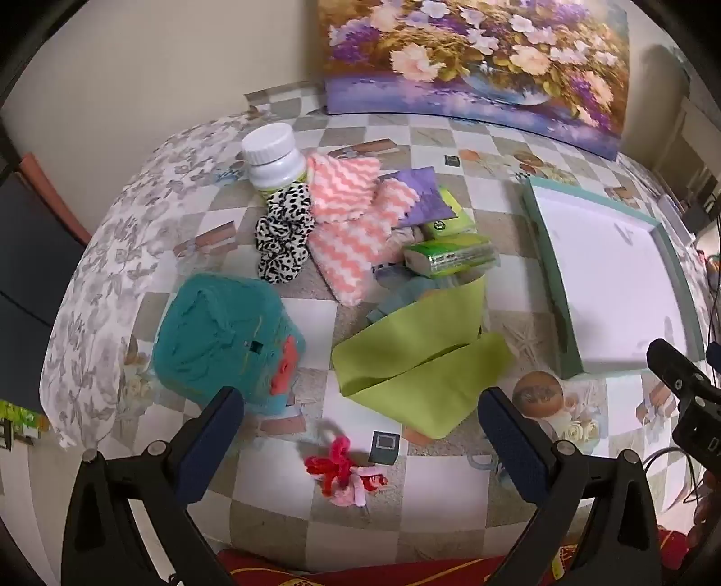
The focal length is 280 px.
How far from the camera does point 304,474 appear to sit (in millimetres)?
180

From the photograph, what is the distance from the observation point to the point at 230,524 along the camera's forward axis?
0.16 meters

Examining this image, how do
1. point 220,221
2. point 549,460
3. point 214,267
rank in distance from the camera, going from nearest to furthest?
point 549,460, point 214,267, point 220,221

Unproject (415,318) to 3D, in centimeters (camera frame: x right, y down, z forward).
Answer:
(3.7, 0.6, 17.8)

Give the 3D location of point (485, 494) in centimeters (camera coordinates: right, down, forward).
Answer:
(9.5, 14.0, 15.9)

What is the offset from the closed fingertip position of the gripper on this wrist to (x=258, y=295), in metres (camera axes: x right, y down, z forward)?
(-0.056, -0.043, 0.019)

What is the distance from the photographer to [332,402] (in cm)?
20.4

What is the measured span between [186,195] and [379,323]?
369 mm

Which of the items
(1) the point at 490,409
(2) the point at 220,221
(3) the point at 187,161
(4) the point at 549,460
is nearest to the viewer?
(4) the point at 549,460

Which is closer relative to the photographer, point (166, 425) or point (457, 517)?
point (457, 517)

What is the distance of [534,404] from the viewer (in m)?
0.18

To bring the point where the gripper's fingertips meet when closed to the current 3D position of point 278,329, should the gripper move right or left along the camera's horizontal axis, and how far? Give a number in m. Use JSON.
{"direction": "left", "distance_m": 0.046}

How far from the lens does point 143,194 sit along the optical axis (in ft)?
1.24

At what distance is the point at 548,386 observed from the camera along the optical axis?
18.8 centimetres

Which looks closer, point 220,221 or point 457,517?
point 457,517

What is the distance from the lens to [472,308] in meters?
0.15

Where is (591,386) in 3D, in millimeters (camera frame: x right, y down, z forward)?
(215, 71, 180)

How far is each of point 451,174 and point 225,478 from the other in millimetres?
402

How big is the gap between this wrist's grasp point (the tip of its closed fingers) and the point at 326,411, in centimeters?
8.6

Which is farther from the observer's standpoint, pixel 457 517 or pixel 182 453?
pixel 457 517

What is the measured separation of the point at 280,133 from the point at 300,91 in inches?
12.83

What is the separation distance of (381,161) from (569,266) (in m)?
0.26

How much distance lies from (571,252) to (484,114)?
0.29 metres

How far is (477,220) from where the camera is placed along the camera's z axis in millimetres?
266

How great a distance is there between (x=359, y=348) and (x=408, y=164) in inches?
9.66

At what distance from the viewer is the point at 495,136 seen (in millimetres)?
338

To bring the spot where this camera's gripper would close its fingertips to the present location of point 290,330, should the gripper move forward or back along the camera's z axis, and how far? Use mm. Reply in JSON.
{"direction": "forward", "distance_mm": 49}
